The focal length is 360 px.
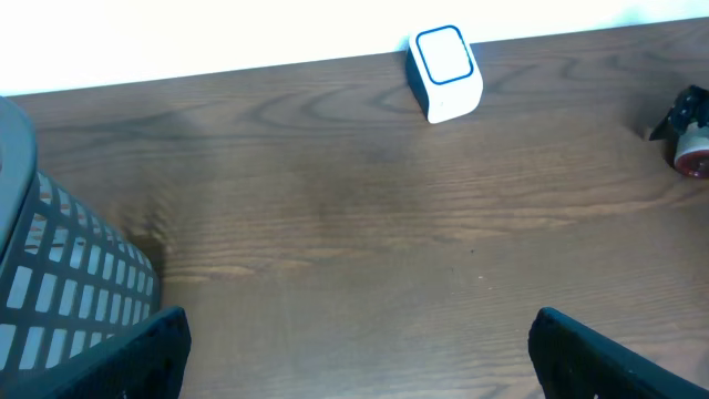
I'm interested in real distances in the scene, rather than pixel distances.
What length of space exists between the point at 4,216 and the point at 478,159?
51.9cm

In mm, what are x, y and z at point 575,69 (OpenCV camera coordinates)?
(379, -226, 619)

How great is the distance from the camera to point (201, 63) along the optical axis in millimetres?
595

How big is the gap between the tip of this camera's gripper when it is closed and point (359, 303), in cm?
37.8

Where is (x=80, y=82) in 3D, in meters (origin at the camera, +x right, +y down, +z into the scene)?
(-0.460, -0.195, 0.592)

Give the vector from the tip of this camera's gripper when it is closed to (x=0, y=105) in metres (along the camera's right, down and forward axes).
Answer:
(-0.235, -0.096, 0.141)

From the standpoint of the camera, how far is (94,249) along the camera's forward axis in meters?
0.31

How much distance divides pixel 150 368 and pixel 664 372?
10.4cm

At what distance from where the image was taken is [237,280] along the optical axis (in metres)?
0.47

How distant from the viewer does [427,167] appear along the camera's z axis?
53.9 centimetres

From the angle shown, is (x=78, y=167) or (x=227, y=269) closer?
(x=227, y=269)

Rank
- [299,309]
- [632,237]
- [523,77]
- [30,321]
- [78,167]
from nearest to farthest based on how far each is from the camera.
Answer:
[30,321]
[299,309]
[632,237]
[78,167]
[523,77]

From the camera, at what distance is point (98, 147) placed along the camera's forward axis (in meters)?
0.55

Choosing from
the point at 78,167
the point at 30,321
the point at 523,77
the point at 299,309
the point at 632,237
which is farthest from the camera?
the point at 523,77

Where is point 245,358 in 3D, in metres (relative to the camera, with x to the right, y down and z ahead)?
(-0.135, 0.192, 0.433)

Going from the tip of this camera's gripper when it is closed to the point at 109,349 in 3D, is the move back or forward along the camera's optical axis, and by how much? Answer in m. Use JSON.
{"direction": "back", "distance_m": 0.025}

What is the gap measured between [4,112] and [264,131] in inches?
13.58

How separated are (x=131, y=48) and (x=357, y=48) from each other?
1.166 feet

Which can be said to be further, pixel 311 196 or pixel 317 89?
pixel 317 89

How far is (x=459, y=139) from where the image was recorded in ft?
1.84

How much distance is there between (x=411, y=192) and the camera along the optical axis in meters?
0.52

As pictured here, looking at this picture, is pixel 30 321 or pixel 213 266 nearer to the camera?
pixel 30 321

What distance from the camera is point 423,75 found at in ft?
1.71

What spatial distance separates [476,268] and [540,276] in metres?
0.08

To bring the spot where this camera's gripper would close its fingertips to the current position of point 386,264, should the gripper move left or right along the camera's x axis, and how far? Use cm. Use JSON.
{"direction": "right", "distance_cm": 4.0}

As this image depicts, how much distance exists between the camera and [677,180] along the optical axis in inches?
20.98

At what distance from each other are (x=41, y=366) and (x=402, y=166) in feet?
1.45
